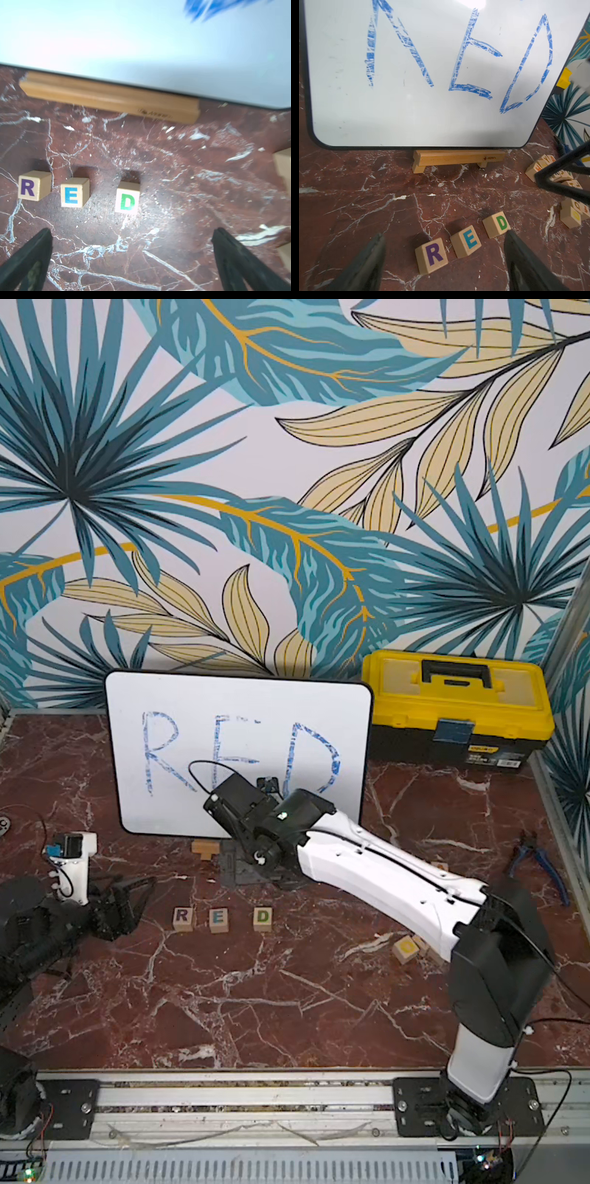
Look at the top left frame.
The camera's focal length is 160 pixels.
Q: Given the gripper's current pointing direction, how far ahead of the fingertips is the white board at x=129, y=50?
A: roughly 9.4 cm
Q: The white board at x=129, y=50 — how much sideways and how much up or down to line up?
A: left 0.3 cm / up 9.1 cm
